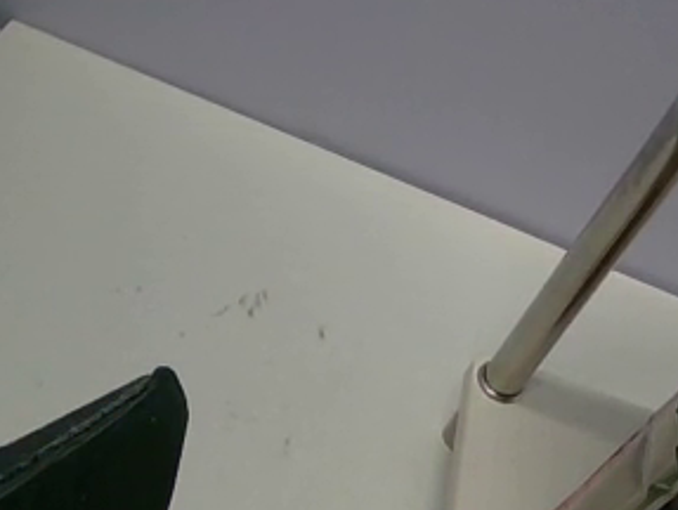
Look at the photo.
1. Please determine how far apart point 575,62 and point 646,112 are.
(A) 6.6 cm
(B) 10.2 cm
A
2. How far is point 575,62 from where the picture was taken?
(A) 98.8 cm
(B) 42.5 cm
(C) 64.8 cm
C
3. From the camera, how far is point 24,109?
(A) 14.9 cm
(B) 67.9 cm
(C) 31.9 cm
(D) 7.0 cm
B
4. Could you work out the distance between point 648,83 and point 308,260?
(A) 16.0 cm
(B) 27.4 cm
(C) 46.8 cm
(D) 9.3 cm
B
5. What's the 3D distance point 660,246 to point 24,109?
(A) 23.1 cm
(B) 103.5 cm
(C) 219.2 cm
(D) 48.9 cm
D
